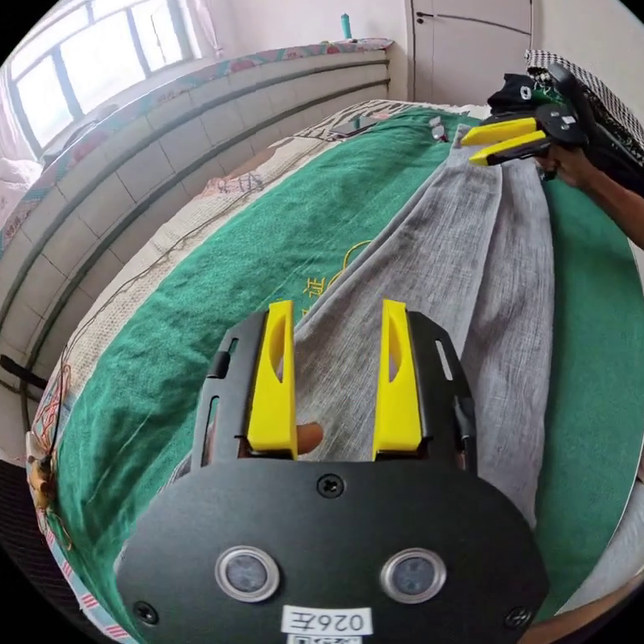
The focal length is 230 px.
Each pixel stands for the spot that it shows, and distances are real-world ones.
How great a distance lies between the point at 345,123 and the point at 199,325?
0.767 meters

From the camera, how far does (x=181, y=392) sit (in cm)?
27.7

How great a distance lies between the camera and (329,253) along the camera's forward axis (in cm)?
33.4

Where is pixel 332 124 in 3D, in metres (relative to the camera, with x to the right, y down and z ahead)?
(0.025, -0.667, 0.621)

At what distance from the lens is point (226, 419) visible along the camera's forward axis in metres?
0.070

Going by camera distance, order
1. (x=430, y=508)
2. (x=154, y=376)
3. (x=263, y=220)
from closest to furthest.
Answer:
1. (x=430, y=508)
2. (x=154, y=376)
3. (x=263, y=220)

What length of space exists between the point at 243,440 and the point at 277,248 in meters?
0.318

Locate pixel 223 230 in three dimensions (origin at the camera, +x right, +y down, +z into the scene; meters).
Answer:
(-0.182, -0.162, 0.386)

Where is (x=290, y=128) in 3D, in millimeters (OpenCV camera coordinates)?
(-229, -1246, 1200)

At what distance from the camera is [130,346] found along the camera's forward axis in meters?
0.307

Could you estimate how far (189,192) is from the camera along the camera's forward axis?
3.256ft

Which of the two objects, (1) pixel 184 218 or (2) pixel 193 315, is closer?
(2) pixel 193 315

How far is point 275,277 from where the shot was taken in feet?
1.064

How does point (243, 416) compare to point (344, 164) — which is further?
point (344, 164)

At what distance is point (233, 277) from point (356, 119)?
732 mm

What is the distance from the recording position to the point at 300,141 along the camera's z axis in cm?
57.4

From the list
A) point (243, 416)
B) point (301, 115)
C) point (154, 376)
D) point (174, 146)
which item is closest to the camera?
point (243, 416)

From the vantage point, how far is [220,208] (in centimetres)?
46.7

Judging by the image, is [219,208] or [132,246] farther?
[132,246]

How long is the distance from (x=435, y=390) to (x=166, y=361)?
13.29 inches

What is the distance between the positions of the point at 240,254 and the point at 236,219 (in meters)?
0.102

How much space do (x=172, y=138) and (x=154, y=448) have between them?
1.229 metres

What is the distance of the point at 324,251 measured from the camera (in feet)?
1.107
